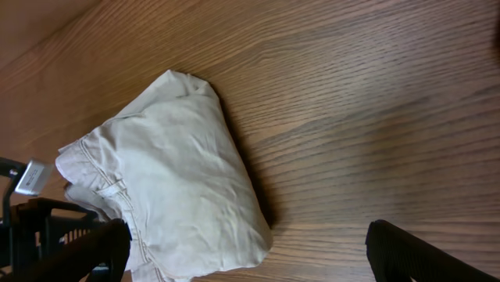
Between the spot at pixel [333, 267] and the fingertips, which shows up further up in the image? the fingertips
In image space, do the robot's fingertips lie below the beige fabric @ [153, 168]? yes
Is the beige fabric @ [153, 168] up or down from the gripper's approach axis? down
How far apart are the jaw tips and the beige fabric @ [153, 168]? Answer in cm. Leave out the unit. 25.6
